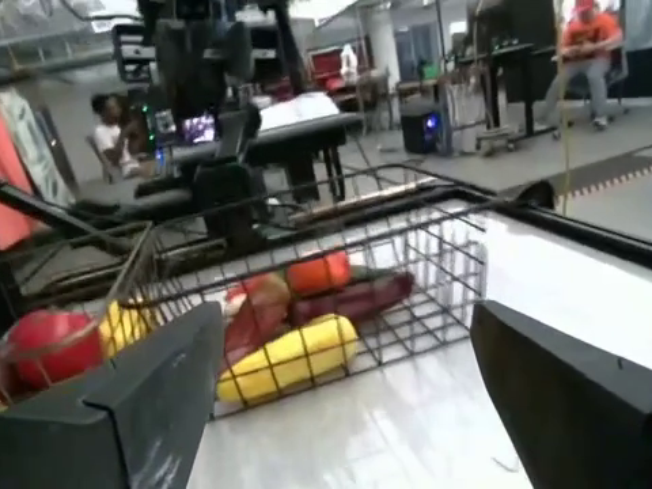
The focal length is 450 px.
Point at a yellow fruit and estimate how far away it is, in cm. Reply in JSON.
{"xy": [326, 333], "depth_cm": 38.2}
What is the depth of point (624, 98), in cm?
497.0
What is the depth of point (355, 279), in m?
0.467
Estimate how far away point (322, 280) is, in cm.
44.7
